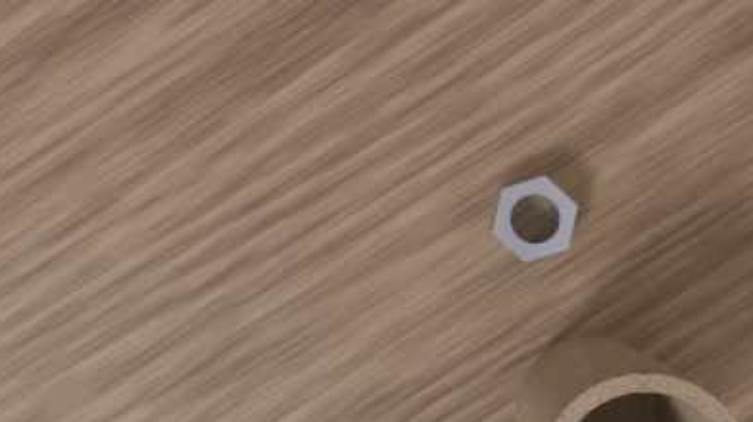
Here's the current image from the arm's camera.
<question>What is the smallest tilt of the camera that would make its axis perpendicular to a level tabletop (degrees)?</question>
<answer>3</answer>
